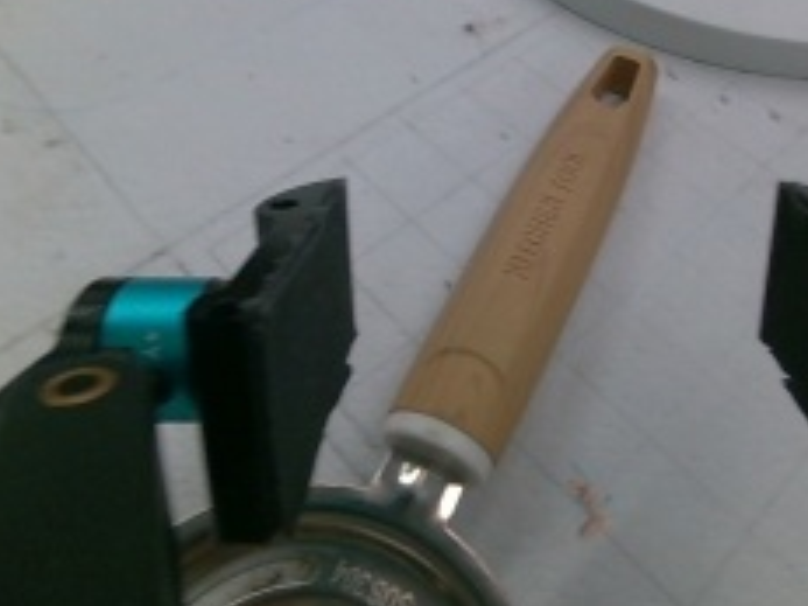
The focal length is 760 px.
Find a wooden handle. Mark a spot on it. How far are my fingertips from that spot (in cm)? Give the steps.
Where the fingertips would meet: at (551, 250), depth ~ 11.4 cm
Wooden handle: at (494, 338), depth ~ 13.7 cm
Forward = object depth - fingertip depth = 13.7 - 11.4 = 2.3 cm
Right of the fingertips ~ -0.8 cm
Down from the fingertips ~ 1.7 cm
Total distance = sqrt(forward**2 + right**2 + down**2) = sqrt(2.3**2 + (-0.8)**2 + 1.7**2) = 3.0 cm
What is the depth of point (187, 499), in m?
0.123
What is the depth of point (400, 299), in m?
0.163
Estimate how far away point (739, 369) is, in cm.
15.7
